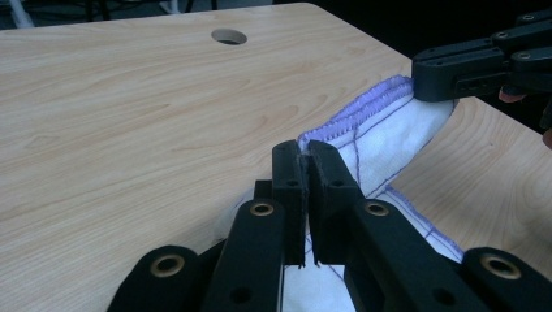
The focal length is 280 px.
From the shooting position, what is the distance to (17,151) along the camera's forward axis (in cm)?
20.5

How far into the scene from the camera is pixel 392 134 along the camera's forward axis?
0.486ft

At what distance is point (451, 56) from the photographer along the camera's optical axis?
154mm

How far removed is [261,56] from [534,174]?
34.5 cm

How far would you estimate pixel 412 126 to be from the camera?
0.515 feet

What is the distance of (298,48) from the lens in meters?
0.41

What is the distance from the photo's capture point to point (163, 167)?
0.22m

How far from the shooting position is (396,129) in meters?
0.15

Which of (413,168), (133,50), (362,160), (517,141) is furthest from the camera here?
(517,141)

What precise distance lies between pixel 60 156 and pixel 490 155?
0.42 m

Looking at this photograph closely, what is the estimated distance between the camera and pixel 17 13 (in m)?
1.30

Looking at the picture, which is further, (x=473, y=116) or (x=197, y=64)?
(x=473, y=116)

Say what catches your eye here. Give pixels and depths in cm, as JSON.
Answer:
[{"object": "cloth", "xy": [392, 134], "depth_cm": 14.8}]

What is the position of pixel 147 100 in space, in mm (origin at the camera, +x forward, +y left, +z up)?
(270, 123, 53)

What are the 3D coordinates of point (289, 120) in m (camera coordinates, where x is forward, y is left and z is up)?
(0.290, -0.014, 0.037)

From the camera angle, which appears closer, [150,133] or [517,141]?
[150,133]

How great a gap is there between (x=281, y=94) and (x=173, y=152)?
0.468ft

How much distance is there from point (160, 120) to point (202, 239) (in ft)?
0.41
